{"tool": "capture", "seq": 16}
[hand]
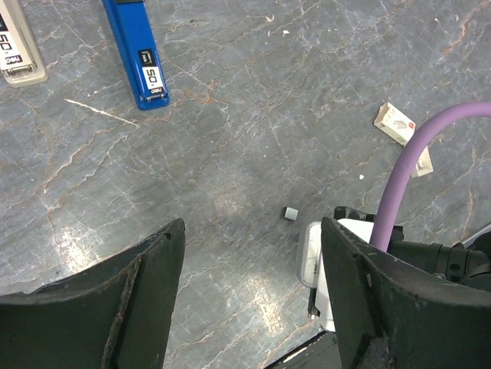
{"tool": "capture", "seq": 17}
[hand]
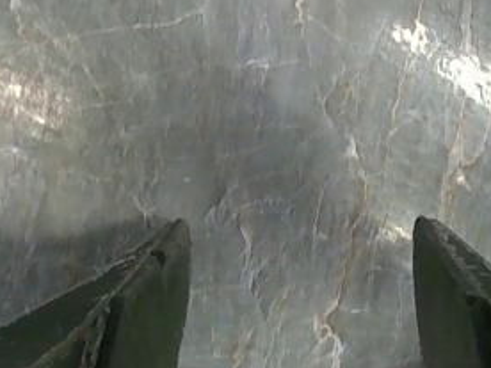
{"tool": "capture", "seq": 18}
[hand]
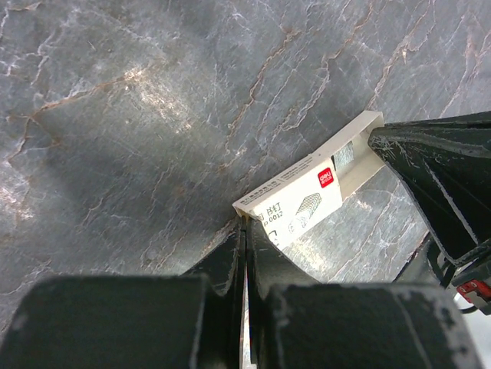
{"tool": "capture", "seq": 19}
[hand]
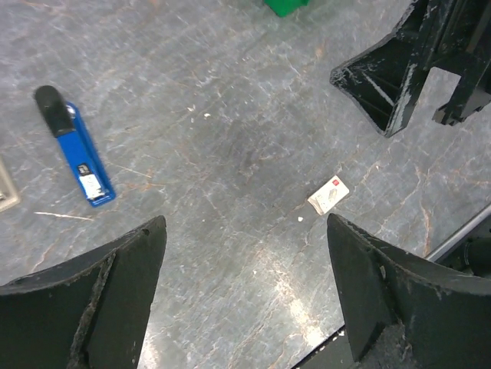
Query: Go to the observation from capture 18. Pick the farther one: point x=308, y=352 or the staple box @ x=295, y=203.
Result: staple box @ x=295, y=203
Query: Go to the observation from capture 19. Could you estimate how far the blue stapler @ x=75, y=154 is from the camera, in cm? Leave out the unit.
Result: 35.3
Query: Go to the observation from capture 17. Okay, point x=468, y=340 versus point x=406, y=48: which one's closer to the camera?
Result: point x=468, y=340
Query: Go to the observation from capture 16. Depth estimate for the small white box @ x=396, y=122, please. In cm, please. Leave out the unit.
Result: 41.5
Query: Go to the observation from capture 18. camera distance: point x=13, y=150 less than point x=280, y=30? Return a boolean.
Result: True
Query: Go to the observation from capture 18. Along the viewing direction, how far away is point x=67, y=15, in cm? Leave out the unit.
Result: 9.5
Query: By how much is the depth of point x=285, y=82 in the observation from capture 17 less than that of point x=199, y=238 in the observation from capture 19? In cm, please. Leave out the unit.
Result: 23.0
